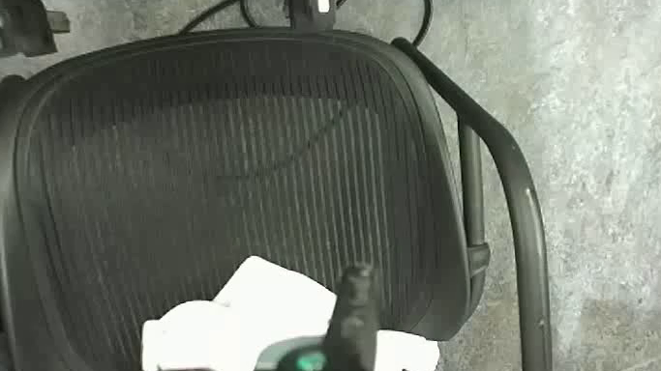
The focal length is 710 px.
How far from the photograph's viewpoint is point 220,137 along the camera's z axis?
2.731 ft

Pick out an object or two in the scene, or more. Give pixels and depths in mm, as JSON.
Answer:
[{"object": "cloth", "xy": [223, 334], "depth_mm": 809}, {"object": "seat", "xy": [223, 181], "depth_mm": 838}]

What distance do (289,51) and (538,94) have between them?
0.653 metres

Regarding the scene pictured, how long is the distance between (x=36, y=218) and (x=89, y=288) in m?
0.097

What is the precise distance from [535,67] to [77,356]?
908mm

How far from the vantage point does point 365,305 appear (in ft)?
0.447

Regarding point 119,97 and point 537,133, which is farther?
point 537,133

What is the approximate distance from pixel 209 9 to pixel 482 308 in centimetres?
75.3

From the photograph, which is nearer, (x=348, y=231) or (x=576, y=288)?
(x=348, y=231)

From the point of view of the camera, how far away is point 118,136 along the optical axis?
816 millimetres

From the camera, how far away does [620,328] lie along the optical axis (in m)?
1.443

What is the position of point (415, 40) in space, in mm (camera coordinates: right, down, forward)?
(152, -259, 1256)

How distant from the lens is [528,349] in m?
0.683

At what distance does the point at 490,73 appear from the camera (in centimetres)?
129.4

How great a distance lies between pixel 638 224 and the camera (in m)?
1.398

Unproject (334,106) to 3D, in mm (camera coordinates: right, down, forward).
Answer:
(6, -92, 841)

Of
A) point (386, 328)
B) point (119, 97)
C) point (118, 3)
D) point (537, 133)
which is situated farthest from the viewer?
point (537, 133)

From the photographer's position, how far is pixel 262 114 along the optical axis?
835 mm
